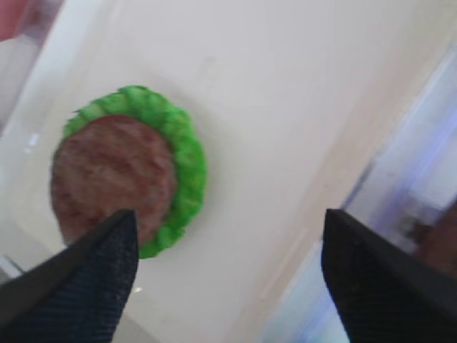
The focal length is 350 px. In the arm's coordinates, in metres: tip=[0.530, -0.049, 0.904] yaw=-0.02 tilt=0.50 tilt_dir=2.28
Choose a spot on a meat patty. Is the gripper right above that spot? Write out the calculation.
Meat patty: at (113, 166)
Where the gripper would land: (287, 195)
Offset right in the picture ≈ -0.112 m
Offset up in the picture ≈ 0.020 m
Picture right, in the arm's axes = (cos(yaw), sin(yaw)) = (cos(-0.02), sin(-0.02)) = (1.000, -0.020)
Picture up, in the arm's axes = (-sin(yaw), cos(yaw)) = (0.020, 1.000)
Move = offset right * picture right + offset up * picture up = -0.112 * (1.000, -0.020) + 0.020 * (0.020, 1.000) = (-0.112, 0.022) m
Target = tip + move = (0.530, -0.049) + (-0.112, 0.022) = (0.418, -0.027) m
Length of the move = sqrt((-0.112)^2 + 0.022^2) = 0.114 m
Lined up (within 0.02 m)? 0.114 >= 0.02, so no
